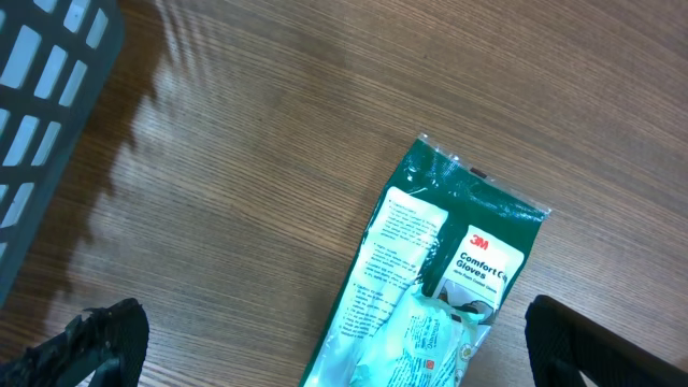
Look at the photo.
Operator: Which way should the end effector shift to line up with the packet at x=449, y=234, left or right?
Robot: right
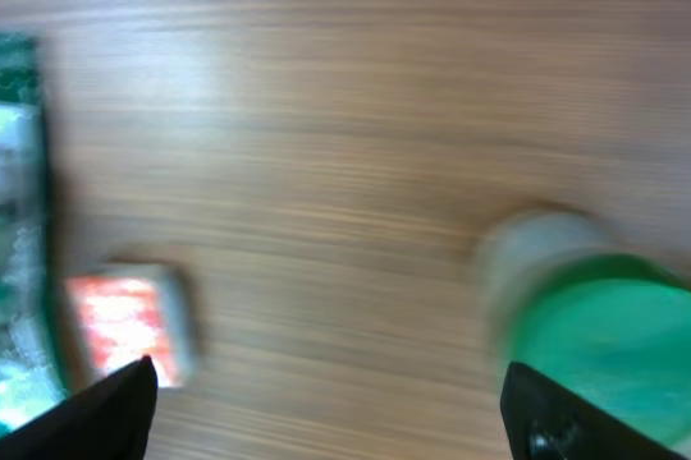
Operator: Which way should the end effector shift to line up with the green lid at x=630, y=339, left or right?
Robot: right
